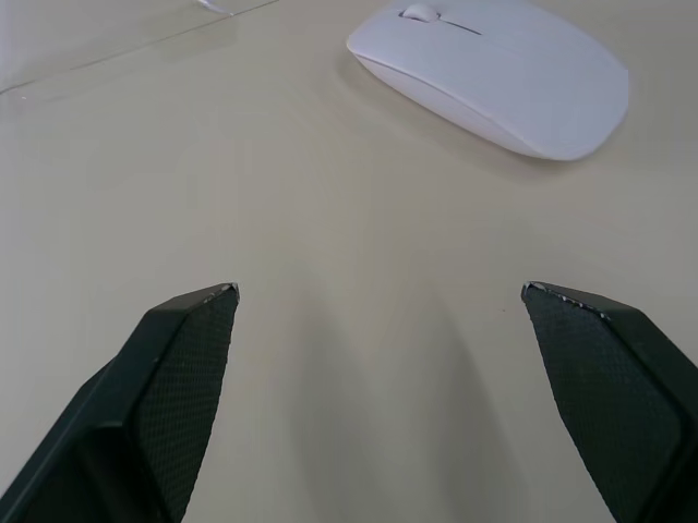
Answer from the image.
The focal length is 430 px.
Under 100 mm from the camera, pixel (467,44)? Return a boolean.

false

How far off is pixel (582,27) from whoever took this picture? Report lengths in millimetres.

200 mm

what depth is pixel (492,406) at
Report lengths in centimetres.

12.2 cm

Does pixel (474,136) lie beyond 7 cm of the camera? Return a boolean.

true

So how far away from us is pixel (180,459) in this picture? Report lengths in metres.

0.066 m

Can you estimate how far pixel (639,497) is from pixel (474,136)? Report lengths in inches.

5.7 in

